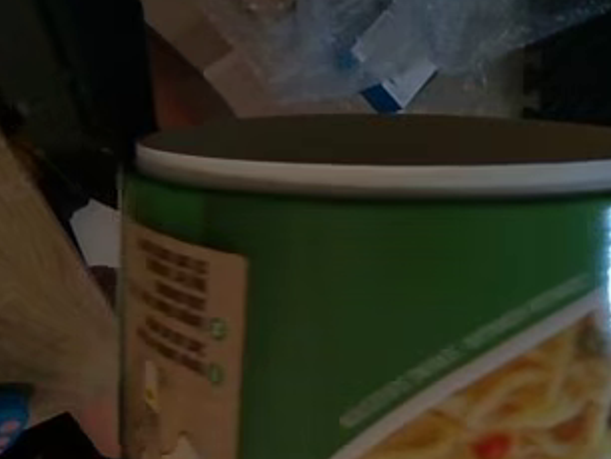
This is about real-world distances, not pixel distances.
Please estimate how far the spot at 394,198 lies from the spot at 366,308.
Approx. 0.4 inches
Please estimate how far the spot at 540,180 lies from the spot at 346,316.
Approx. 0.8 inches
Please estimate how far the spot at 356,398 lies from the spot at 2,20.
Approx. 1.8 inches
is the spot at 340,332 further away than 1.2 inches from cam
Yes
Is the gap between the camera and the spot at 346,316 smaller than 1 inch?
No
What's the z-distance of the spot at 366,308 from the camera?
Approx. 2.6 inches
